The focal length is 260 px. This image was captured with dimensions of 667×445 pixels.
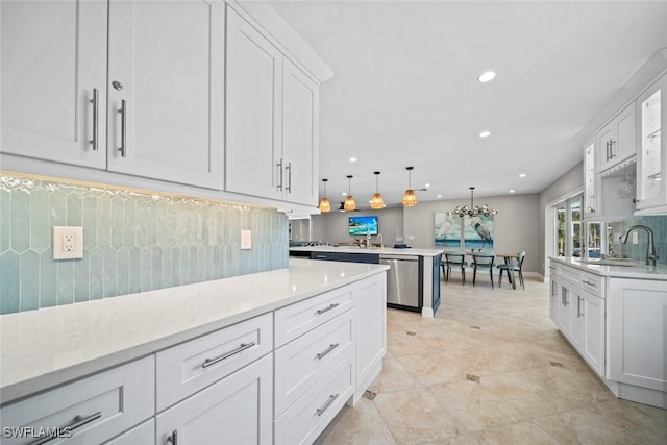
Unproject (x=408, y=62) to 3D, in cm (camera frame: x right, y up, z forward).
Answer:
(53, 115, 185)

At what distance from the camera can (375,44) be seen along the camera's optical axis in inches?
65.9

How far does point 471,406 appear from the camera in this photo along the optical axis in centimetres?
175

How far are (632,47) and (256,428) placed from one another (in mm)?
3012

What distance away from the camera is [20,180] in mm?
890

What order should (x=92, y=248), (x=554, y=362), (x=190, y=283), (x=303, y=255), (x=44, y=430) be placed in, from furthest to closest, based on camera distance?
(x=303, y=255) → (x=554, y=362) → (x=190, y=283) → (x=92, y=248) → (x=44, y=430)

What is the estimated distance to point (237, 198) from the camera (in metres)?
1.29

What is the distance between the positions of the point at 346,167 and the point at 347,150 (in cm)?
95

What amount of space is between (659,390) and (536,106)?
2378 mm

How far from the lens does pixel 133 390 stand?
64cm

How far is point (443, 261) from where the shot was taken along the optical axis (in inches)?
261

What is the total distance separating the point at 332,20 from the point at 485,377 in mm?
2799

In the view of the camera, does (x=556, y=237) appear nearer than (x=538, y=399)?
No

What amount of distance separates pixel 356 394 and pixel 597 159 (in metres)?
3.33

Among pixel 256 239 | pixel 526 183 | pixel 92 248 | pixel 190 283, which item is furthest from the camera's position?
pixel 526 183

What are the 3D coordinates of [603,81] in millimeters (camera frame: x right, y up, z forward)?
(2160, 1124, 2064)

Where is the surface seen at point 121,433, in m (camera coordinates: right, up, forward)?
(-0.50, -0.50, 0.61)

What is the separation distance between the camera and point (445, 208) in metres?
8.81

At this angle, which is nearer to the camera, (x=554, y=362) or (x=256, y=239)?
(x=256, y=239)

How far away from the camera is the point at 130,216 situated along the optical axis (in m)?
1.15

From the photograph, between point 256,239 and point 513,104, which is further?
point 513,104

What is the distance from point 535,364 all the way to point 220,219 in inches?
115

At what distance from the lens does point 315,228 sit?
1195 cm
